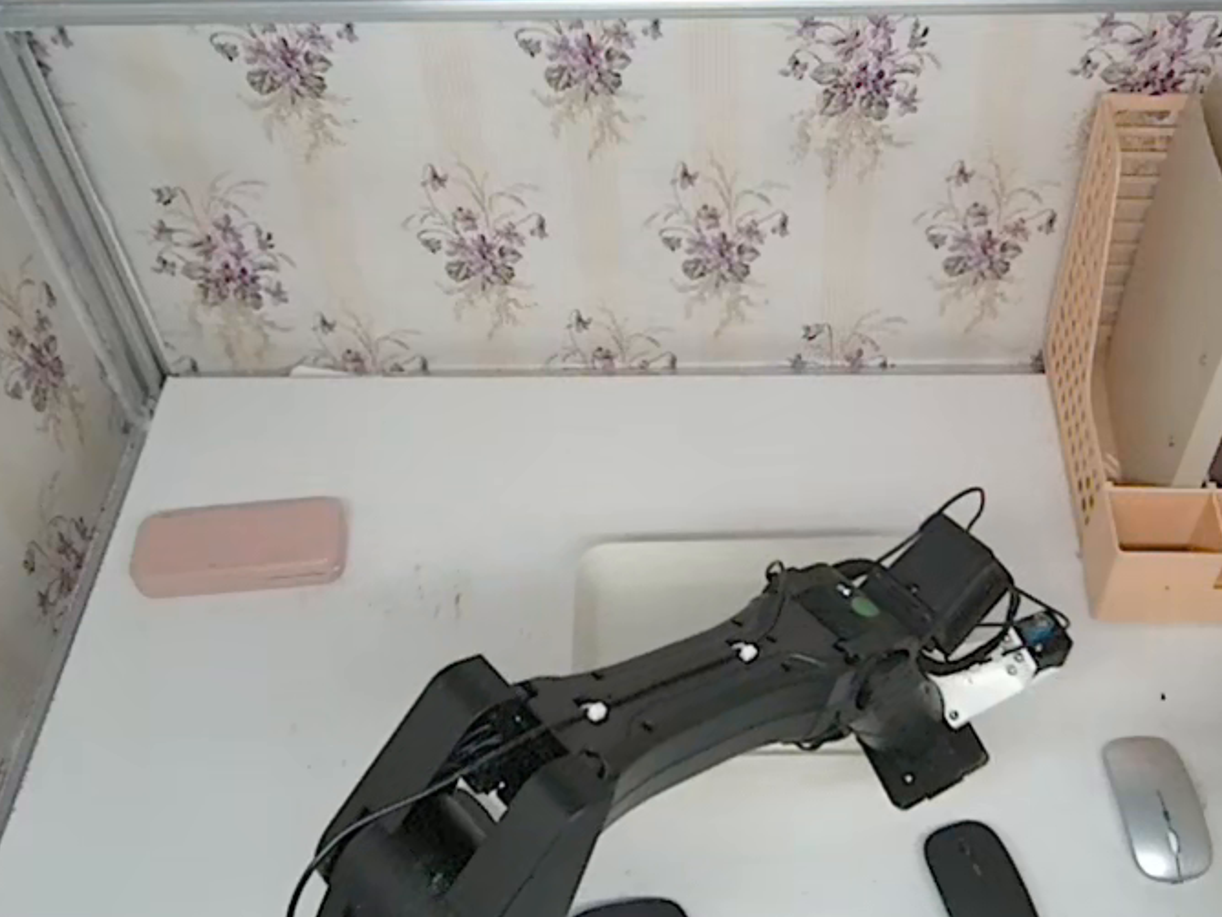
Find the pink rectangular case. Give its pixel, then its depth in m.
(302, 544), 1.090 m
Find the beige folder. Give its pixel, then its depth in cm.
(1199, 262), 102.5 cm
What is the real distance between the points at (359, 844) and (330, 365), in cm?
78.5
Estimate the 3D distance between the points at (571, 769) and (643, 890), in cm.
41.6
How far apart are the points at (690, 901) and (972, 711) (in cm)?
24.0
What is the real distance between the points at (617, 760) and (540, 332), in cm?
73.8
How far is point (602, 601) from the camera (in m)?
1.02
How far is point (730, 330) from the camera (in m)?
1.24
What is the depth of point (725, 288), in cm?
121.0
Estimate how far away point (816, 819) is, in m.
0.95
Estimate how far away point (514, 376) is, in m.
1.26
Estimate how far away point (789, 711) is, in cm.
63.9
